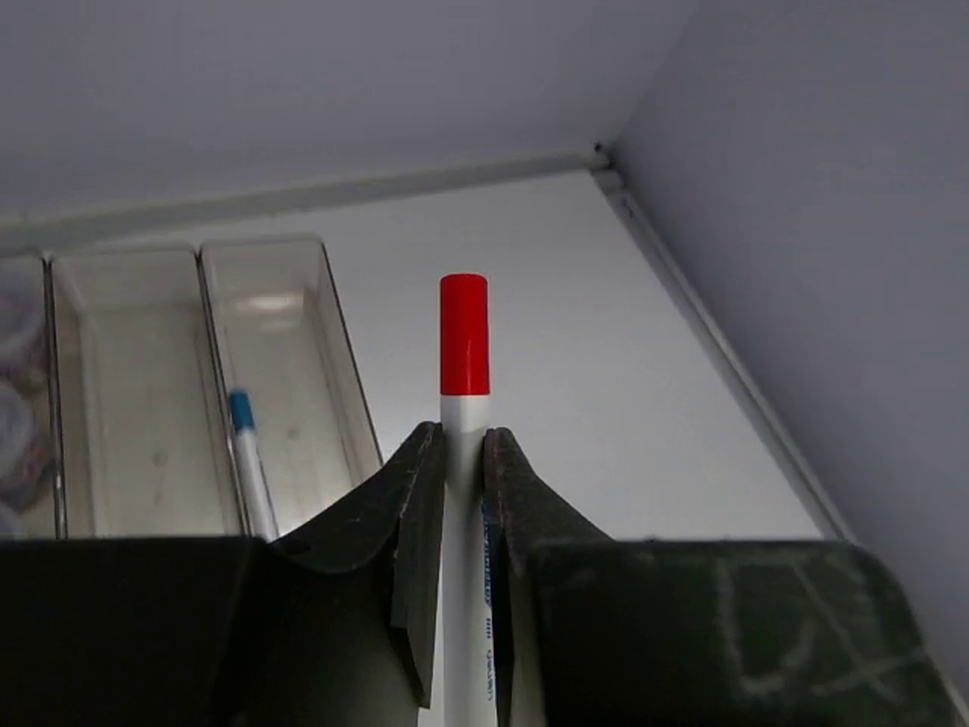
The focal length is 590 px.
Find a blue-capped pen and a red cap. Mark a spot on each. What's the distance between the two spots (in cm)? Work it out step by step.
Blue-capped pen: at (247, 455), depth ≈ 36.3 cm
Red cap: at (465, 338), depth ≈ 14.8 cm
Difference across the image ≈ 15.4 cm
Depth difference = 36.3 − 14.8 = 21.5 cm
Distance = √(difference across the image² + depth difference²) = √(15.4² + 21.5²) = 26.4 cm
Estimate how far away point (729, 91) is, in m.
0.527
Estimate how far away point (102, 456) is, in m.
0.344
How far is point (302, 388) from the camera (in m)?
0.402
